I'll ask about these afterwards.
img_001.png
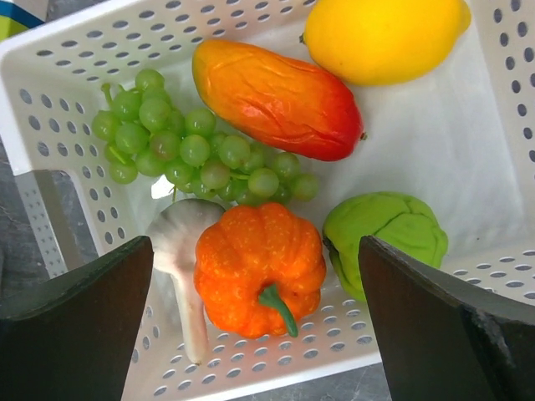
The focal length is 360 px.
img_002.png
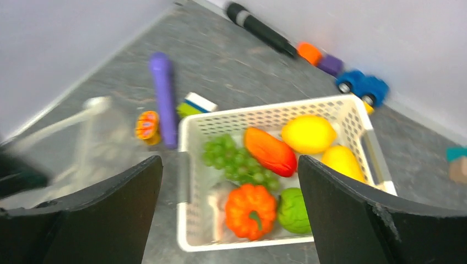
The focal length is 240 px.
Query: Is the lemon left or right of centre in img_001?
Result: right
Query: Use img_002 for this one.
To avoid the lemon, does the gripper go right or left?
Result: left
